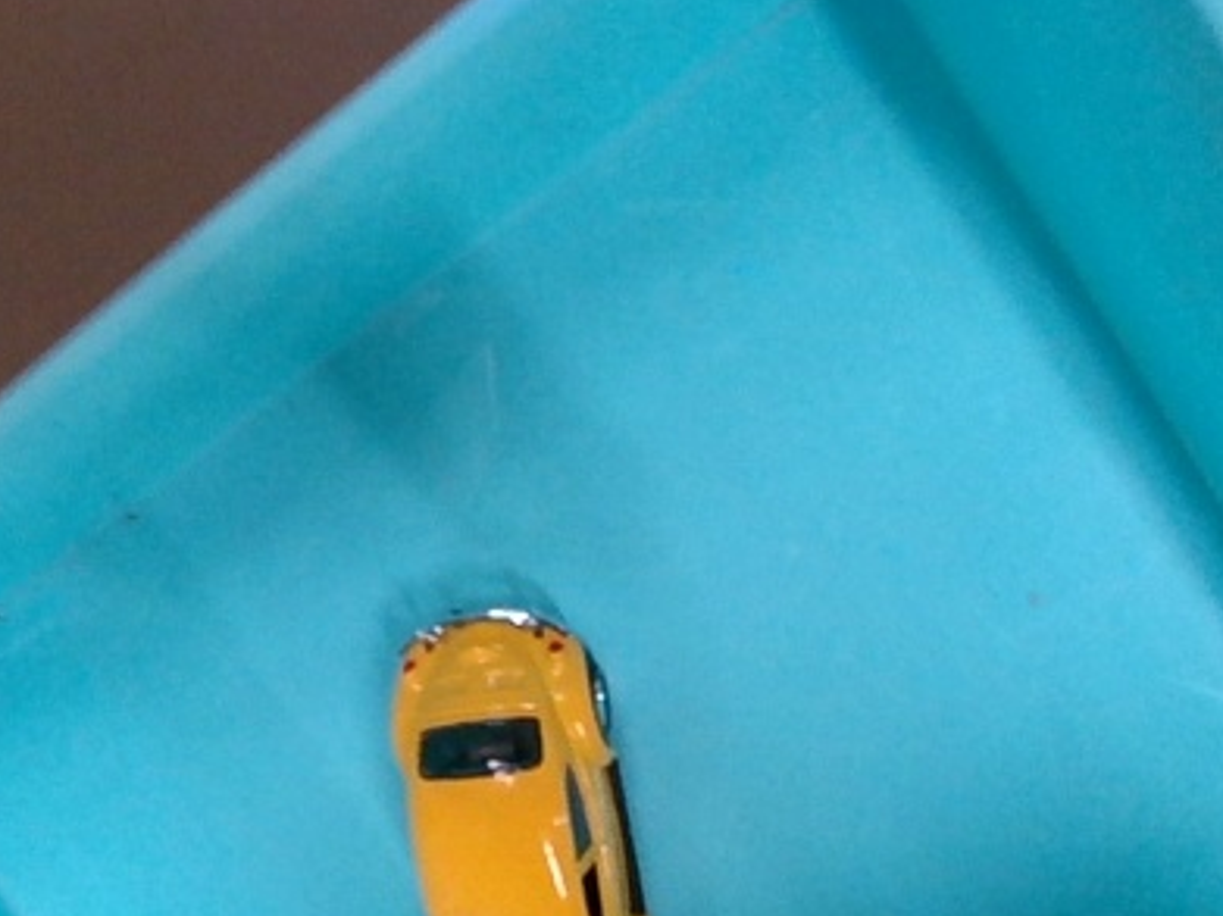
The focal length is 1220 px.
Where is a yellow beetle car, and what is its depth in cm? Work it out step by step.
Pixel: (527, 842)
Opposite edges: (416, 866), (627, 822)
Size in the image = √((627 − 416)² + (866 − 822)²) = 216 px
Actual size ≈ 4.5 cm
Distance = focal length × actual size ÷ size in the image = 1220 × 4.5 ÷ 216 = 25.4 cm
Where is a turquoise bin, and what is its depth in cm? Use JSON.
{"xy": [1105, 554], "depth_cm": 24.2}
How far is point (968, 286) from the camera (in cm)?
23.6
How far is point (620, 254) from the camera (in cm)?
24.8
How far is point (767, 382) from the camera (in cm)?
24.8
